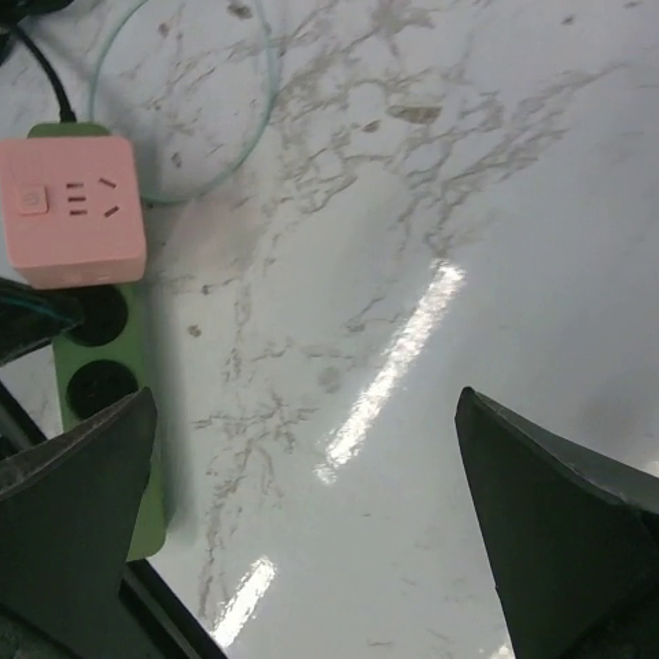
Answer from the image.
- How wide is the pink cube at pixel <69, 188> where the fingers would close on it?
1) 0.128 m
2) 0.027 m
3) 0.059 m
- 3)
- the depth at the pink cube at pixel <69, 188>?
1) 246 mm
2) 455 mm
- 1)
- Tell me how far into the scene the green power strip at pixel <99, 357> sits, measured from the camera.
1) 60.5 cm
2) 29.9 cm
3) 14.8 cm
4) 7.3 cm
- 2)
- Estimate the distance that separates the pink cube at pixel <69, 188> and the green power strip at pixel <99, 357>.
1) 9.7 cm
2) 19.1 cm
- 1)
